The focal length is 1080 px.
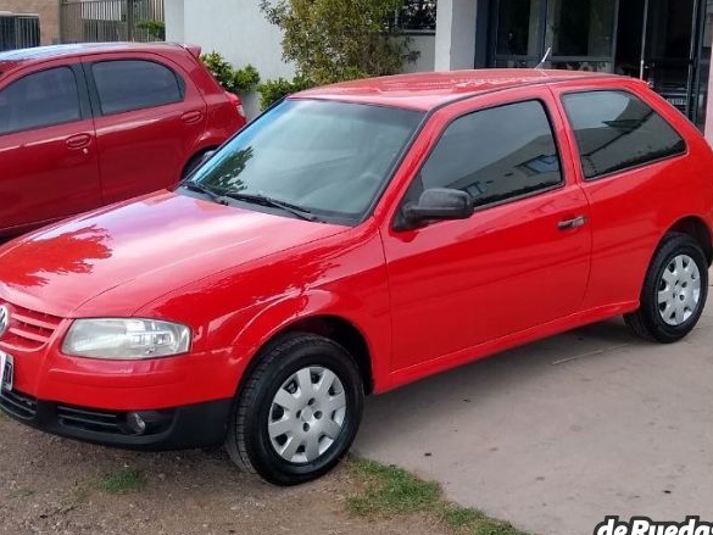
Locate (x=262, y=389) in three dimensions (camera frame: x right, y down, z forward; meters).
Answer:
(-0.37, 0.48, 4.20)

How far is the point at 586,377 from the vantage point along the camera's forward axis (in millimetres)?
5676

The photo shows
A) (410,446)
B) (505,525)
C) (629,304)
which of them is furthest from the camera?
(629,304)

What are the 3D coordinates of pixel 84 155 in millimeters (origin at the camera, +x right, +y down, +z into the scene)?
(-2176, -898, 8595)

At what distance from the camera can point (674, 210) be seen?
19.6ft

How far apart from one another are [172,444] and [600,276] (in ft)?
8.37

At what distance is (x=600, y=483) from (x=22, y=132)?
571 centimetres

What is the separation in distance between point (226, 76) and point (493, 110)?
12287 millimetres

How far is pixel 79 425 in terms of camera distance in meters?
4.16

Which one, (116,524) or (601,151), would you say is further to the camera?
(601,151)

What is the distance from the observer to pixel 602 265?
220 inches

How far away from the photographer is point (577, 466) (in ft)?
15.0

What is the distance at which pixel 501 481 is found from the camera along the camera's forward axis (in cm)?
443

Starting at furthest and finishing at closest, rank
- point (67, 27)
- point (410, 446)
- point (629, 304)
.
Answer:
1. point (67, 27)
2. point (629, 304)
3. point (410, 446)

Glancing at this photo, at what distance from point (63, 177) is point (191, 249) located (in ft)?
14.5

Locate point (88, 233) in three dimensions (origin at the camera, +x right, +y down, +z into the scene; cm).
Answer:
(-122, -16, 488)

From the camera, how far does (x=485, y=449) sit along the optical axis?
15.6 ft

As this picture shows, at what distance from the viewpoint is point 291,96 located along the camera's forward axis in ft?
19.2

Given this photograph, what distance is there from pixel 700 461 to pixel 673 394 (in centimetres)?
84

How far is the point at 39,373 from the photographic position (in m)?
4.13

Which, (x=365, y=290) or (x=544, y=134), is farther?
(x=544, y=134)

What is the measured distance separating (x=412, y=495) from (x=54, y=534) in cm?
139

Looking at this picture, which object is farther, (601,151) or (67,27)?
(67,27)
